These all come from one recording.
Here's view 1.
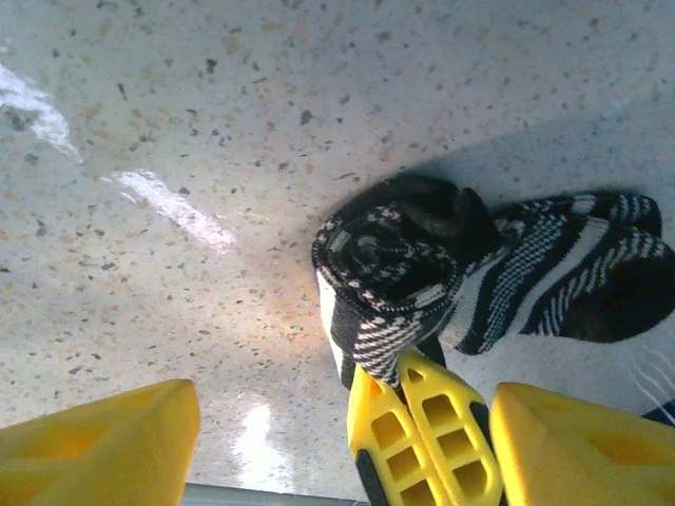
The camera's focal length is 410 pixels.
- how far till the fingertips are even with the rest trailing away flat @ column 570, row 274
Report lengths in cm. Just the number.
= 10.4
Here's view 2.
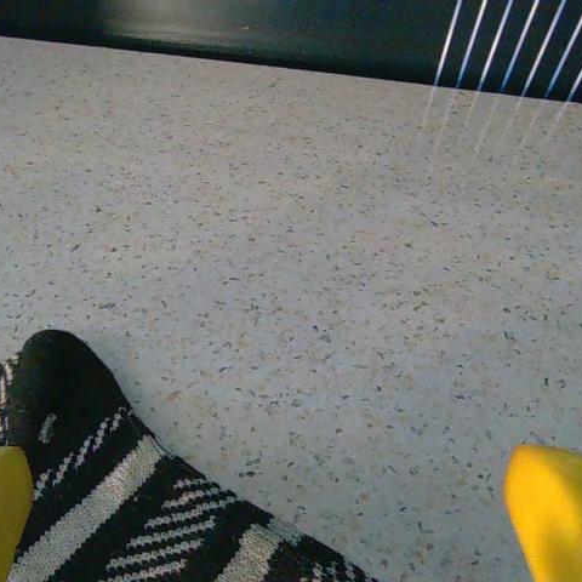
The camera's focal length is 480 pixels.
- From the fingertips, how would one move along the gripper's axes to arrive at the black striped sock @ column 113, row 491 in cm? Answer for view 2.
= left 4.9; down 5.3; forward 4.1
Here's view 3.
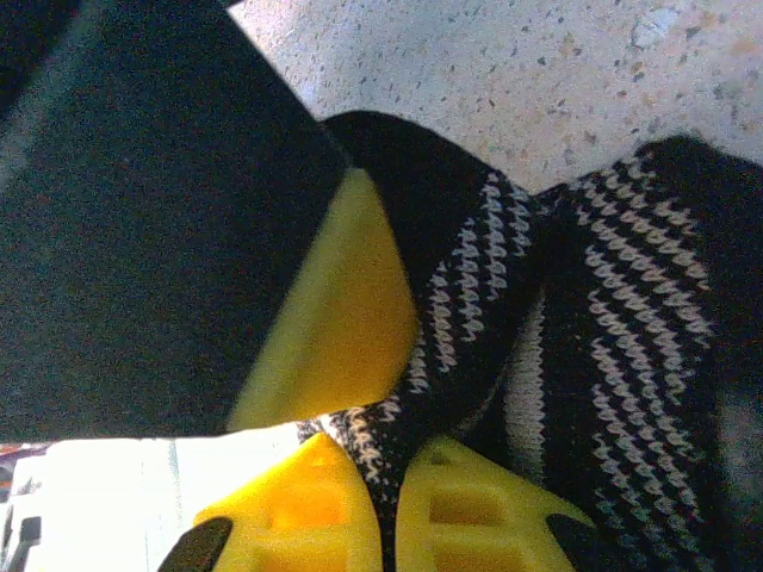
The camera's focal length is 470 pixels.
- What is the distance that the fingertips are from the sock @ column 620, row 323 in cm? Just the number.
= 5.1
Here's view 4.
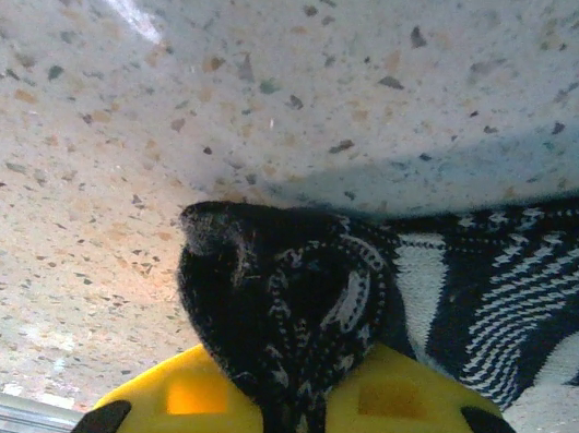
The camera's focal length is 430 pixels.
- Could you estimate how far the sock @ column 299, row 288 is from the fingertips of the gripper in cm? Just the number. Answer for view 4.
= 2.3
